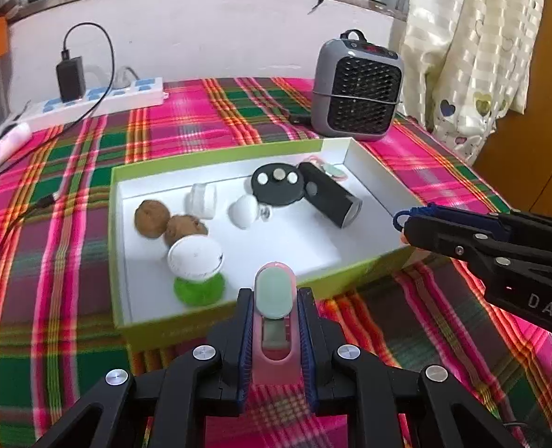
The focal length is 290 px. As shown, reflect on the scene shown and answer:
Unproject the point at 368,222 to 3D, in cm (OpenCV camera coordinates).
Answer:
(8.4, -0.2, 25.2)

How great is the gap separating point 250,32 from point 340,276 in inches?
21.81

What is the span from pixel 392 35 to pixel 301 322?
2.586ft

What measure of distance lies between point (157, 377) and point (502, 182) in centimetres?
116.2

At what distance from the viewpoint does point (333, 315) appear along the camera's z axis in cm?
18.3

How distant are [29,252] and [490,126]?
3.604ft

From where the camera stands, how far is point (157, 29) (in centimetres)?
43.1

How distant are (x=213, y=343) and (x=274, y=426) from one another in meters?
0.09

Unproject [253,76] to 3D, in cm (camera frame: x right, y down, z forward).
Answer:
(-5.0, -32.8, 57.8)

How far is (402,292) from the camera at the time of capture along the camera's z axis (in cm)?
20.1

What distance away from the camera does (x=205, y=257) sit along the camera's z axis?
0.16 m

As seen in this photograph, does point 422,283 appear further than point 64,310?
Yes

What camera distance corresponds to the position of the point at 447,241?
0.416 ft

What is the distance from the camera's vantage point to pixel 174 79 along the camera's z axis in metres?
0.52

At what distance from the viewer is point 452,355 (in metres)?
0.17

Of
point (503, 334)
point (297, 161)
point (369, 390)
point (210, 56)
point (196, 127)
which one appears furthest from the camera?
point (210, 56)

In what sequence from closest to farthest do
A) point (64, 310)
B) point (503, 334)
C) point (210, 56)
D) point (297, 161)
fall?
point (64, 310) → point (503, 334) → point (297, 161) → point (210, 56)

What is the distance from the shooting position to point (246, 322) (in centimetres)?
9.7

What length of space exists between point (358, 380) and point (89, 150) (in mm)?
353

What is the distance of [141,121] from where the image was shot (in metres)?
0.34

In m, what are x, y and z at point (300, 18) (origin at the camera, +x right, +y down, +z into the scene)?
(0.054, -0.451, 0.512)

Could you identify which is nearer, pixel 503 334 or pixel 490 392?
pixel 490 392

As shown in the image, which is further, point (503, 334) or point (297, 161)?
point (297, 161)
